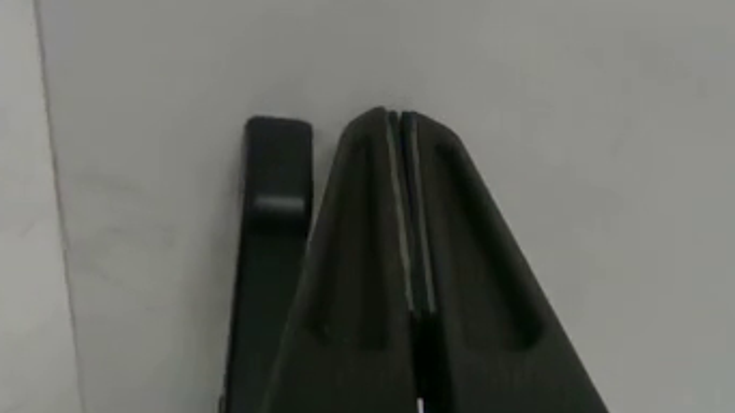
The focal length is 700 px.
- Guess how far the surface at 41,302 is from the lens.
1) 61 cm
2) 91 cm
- 2
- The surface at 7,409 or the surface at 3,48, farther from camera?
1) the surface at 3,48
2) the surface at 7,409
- 1
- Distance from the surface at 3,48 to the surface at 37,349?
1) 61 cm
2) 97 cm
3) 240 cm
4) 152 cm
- 1
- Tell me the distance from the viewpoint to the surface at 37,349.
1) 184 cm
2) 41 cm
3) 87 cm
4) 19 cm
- 3
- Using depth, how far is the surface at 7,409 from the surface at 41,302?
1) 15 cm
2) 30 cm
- 1
